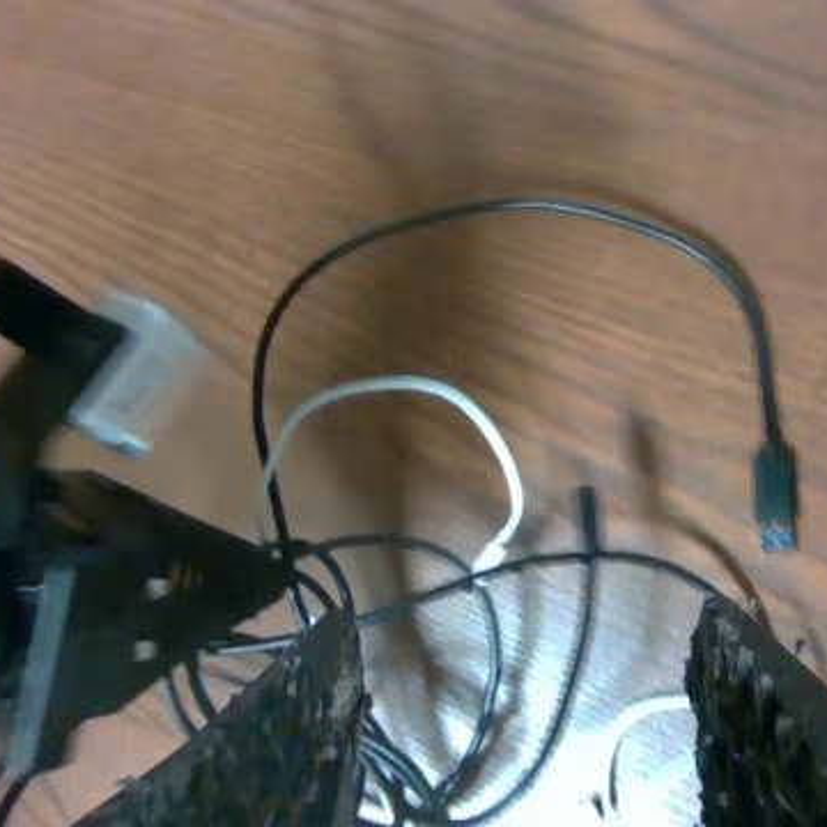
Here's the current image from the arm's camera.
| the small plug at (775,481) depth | 29.3cm. |
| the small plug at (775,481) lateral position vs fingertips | Right 10.1cm. |
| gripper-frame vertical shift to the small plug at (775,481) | Down 7.6cm. |
